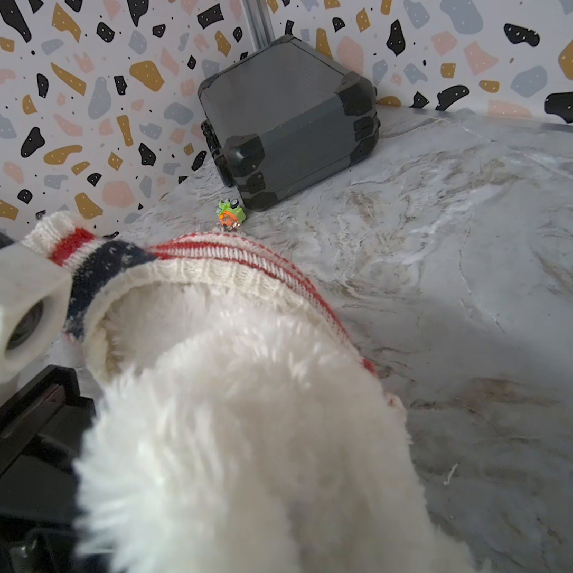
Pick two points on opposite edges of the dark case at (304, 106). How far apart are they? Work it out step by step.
Physical size ≈ 23.9 cm
Edges: (211, 154), (363, 77)
Size in pixels = √((363 - 211)² + (154 - 77)²) = 170 px
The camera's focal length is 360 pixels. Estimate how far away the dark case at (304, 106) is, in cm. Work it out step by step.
Distance from the camera = focal length · physical size / size in pixels = 360 · 23.9 / 170 = 50.6 cm
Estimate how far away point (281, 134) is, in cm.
47.3
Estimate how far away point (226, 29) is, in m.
0.698
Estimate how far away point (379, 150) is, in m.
0.526
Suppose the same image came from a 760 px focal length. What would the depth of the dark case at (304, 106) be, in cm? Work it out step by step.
Distance from the camera = focal length · physical size / size in pixels = 760 · 23.9 / 170 = 106.8 cm
